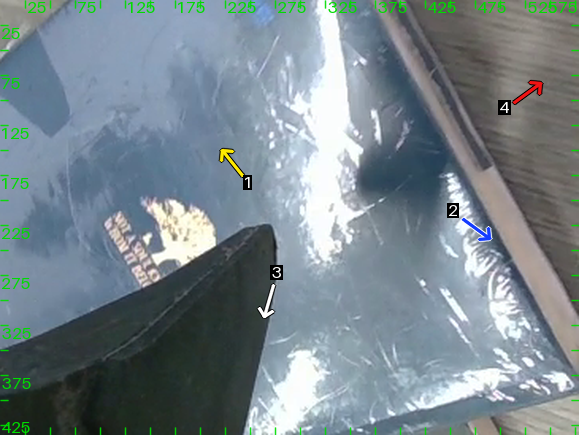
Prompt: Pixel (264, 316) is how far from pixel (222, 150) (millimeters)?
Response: approx 56mm

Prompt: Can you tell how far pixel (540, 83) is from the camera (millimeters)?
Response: I'd say 152mm.

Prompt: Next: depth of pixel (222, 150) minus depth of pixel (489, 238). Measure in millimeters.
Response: Just about 32mm.

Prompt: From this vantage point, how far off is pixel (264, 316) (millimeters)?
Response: That's 145mm.

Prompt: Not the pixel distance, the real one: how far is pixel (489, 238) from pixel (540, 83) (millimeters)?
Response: That's roughly 39mm.

